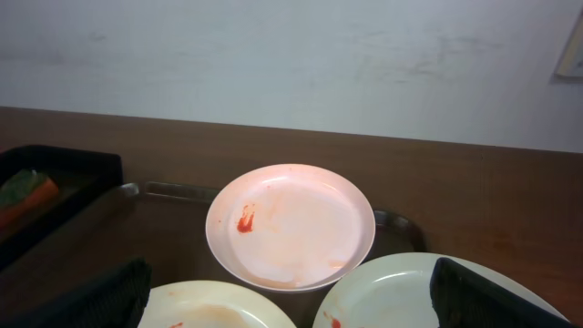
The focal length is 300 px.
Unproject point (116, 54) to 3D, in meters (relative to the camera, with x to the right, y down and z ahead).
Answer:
(-0.370, -0.233, 0.627)

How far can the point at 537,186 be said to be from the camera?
0.462m

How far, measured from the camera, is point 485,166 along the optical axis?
51.5 centimetres

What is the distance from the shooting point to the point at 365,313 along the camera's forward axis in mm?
257

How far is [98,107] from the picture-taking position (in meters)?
0.698

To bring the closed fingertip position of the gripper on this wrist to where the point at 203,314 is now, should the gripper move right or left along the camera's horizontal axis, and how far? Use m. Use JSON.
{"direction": "left", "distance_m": 0.074}

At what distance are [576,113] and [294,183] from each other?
1.807ft

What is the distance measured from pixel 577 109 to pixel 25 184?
0.896m

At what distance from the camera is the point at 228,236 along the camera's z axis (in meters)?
0.331

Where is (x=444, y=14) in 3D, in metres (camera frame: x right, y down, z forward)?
(0.266, -0.254, 0.500)

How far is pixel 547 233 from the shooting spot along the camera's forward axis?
0.366 m

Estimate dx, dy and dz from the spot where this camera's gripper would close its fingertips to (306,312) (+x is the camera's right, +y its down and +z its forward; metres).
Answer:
(0.016, 0.100, 0.169)

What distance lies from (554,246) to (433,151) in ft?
0.815

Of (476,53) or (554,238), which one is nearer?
(554,238)

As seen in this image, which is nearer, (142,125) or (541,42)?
(541,42)

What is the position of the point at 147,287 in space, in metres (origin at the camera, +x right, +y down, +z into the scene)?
(-0.045, 0.040, 0.093)

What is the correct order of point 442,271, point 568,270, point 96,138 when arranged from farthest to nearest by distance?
point 96,138, point 568,270, point 442,271

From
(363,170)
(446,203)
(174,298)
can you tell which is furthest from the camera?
(363,170)

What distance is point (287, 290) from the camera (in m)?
0.271

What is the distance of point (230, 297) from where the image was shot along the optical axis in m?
0.266

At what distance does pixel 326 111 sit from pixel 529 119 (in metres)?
0.384

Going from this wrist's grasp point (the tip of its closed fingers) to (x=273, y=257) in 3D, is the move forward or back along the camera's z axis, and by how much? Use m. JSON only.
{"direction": "forward", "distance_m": 0.222}

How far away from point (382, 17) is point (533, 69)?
283 millimetres

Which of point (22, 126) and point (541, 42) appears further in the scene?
point (22, 126)

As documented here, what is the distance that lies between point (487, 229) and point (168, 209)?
1.353 ft

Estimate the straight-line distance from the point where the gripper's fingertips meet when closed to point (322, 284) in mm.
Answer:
204

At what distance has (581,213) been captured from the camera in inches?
15.87
